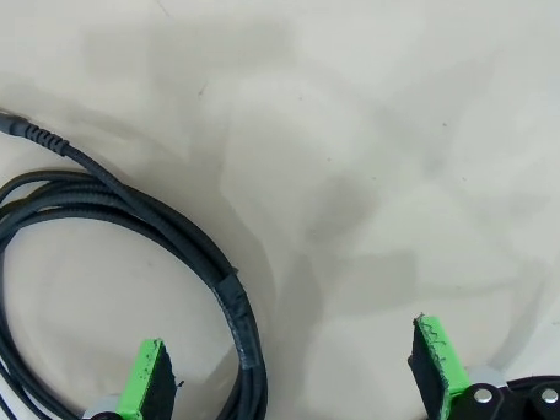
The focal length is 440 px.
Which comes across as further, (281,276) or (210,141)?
(281,276)

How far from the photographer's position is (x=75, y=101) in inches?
6.30

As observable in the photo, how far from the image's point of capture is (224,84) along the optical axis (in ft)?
0.527

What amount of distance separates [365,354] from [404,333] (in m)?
0.022

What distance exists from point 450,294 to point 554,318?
7.3cm

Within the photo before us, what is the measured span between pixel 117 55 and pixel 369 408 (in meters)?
0.209

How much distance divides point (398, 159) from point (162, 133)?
3.69 inches

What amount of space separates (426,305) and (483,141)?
8.0cm

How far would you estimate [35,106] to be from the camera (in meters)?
0.159

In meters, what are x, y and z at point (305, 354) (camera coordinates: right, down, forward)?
(0.012, 0.069, 0.204)

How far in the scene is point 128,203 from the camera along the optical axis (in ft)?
0.537

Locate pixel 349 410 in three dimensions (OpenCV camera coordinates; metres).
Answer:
(0.036, 0.108, 0.219)

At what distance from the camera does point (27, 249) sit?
0.595ft

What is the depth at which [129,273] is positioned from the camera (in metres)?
0.187

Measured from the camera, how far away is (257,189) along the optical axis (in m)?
0.175

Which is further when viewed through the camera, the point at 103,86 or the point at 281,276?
the point at 281,276

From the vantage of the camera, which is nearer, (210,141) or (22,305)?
(210,141)

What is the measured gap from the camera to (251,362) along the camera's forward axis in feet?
0.584

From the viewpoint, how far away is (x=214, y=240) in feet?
0.597

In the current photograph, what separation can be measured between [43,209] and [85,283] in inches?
1.58

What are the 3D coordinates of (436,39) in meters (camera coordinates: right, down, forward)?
(0.060, -0.067, 0.157)
